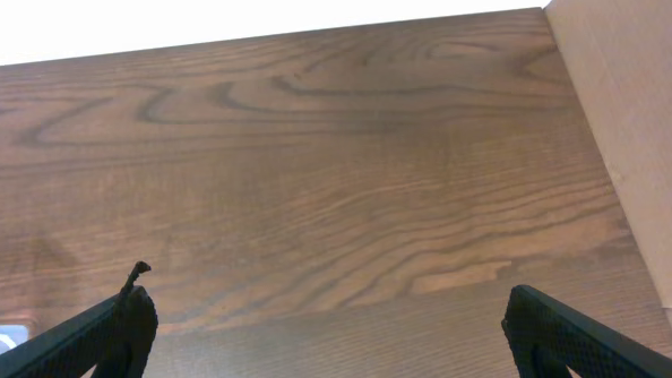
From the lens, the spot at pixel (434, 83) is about 47.4 centimeters away.
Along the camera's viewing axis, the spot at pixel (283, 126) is 44.5 centimeters out.
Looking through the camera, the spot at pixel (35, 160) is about 41.5 centimeters away.
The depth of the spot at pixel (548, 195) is 44.1 centimeters.
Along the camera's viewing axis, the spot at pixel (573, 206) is 43.9 centimeters out.
